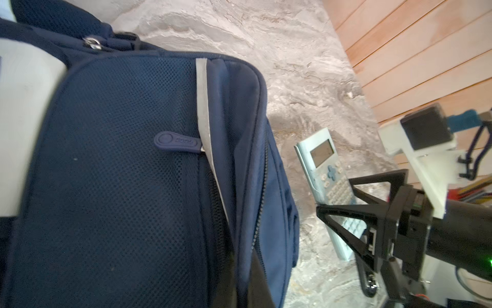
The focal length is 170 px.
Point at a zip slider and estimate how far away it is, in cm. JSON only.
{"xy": [170, 141], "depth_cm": 12.3}
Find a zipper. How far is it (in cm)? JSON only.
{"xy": [262, 200], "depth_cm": 9.0}
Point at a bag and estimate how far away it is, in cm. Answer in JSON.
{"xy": [149, 222], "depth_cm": 11.1}
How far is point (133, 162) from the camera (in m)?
0.119
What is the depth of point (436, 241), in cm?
16.1
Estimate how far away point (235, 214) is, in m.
0.097
